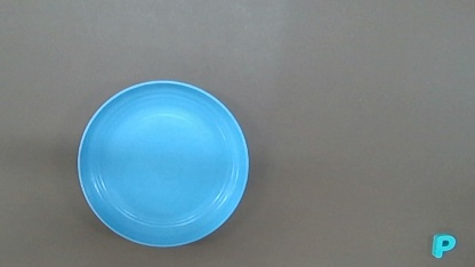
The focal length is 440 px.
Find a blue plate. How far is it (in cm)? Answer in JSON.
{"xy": [164, 164], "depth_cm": 53.2}
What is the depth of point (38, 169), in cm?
53.3
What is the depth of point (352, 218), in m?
0.563
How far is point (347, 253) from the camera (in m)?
0.573
